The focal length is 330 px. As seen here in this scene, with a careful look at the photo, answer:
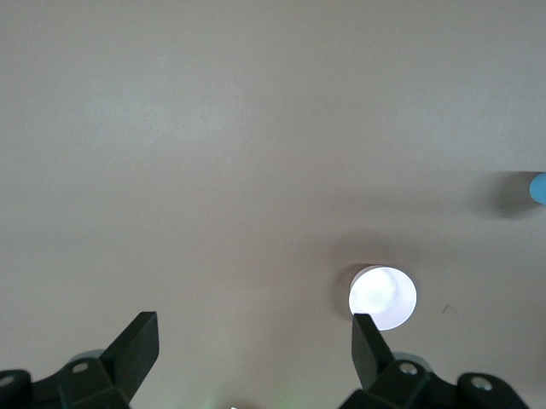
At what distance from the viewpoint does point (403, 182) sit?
58.8cm

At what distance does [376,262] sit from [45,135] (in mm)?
642

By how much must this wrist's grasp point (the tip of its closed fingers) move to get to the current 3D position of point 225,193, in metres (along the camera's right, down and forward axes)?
(-0.080, -0.088, 0.432)

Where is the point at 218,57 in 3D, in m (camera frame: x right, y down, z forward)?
(-0.096, -0.255, 0.556)

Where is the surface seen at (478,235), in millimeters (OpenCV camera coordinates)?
(372, 50, 602)

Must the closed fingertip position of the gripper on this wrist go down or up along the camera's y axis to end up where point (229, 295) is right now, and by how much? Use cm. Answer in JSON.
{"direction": "down", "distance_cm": 10.4}

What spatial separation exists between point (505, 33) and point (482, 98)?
106mm

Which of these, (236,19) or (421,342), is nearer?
(236,19)

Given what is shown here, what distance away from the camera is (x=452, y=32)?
0.544 metres

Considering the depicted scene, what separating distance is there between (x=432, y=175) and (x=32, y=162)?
71.7 cm

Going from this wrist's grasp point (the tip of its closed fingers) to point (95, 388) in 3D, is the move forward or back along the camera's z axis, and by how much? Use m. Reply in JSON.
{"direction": "back", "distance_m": 0.071}

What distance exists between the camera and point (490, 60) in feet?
1.806

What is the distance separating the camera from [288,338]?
643 millimetres

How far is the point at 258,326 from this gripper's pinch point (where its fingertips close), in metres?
0.504

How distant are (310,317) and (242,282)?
0.485 feet

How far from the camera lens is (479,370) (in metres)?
0.649

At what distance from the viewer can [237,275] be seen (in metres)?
0.623

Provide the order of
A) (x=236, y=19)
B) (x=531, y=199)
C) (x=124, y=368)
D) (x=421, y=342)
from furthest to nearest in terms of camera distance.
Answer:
(x=421, y=342) → (x=531, y=199) → (x=236, y=19) → (x=124, y=368)

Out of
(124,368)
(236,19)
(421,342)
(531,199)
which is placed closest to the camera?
(124,368)

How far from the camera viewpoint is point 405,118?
56.9cm

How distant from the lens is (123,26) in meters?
0.550

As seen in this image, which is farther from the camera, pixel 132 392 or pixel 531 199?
pixel 531 199

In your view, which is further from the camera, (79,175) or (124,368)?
(79,175)

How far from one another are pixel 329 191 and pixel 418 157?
0.166m

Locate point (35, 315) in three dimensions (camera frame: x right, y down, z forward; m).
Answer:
(-0.471, 0.211, 0.643)

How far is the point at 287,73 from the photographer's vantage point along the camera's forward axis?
559mm

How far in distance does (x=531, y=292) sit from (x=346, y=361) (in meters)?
0.374
